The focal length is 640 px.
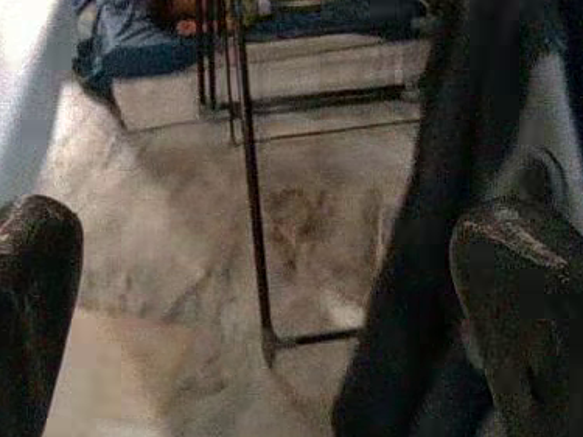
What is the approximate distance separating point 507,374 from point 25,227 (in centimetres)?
6.8

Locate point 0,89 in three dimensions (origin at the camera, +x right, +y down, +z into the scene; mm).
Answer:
(-178, -79, 369)

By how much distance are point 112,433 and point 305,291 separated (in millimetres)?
433

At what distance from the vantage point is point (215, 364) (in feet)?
3.516

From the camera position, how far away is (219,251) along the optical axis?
1.284 metres

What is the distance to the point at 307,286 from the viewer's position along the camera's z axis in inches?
47.85

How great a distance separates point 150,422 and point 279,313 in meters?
0.304

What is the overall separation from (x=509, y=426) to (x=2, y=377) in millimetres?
65

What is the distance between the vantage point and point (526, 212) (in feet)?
0.314

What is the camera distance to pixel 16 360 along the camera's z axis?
69mm

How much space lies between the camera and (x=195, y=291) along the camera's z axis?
1.200 m

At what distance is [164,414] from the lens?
0.994m

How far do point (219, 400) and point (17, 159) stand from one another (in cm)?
77.0

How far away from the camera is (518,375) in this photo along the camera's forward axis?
0.286ft

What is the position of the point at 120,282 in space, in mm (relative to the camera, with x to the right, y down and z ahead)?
(-334, 124, 1211)

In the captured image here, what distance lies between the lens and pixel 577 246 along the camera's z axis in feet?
0.272

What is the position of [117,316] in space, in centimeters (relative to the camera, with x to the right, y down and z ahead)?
(-32.2, 18.0, 114.7)
